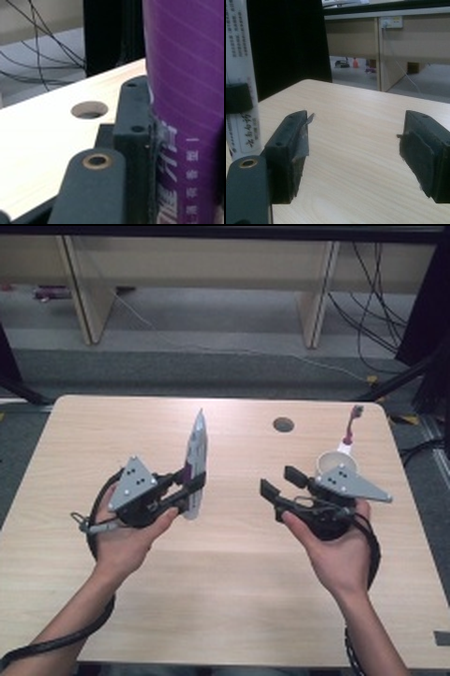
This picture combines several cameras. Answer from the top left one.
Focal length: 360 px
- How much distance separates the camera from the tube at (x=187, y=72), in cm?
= 7.7
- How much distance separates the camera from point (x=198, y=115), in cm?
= 8.0
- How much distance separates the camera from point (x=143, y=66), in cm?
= 60.8
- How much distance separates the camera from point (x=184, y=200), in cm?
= 8.7
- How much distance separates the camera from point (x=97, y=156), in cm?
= 7.5
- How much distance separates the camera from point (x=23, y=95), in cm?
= 189.0
